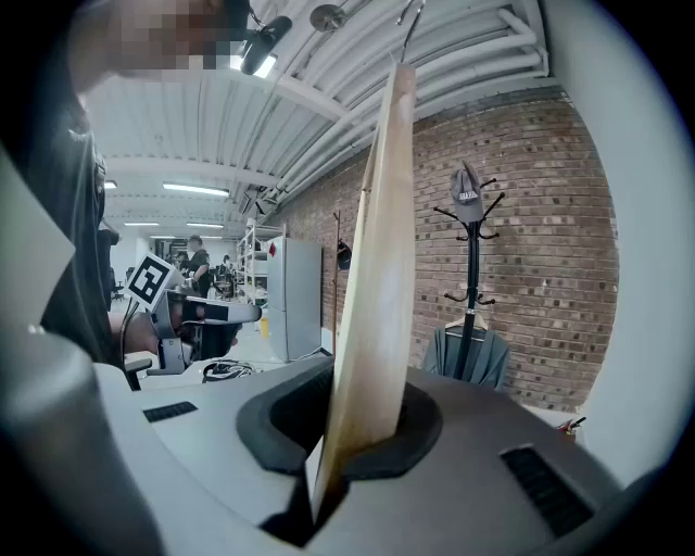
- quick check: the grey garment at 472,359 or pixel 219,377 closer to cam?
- Looking at the grey garment at 472,359 and pixel 219,377, the camera sits closer to the grey garment at 472,359.
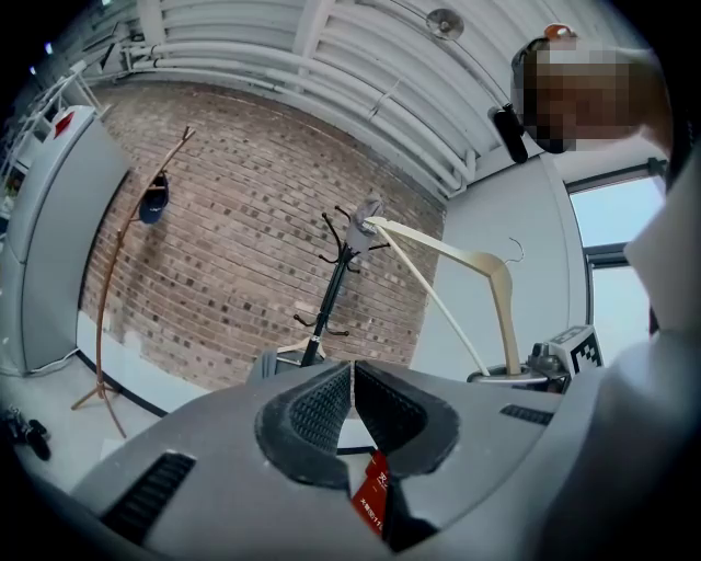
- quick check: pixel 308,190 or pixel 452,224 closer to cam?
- Looking at pixel 308,190 and pixel 452,224, the camera sits closer to pixel 308,190.
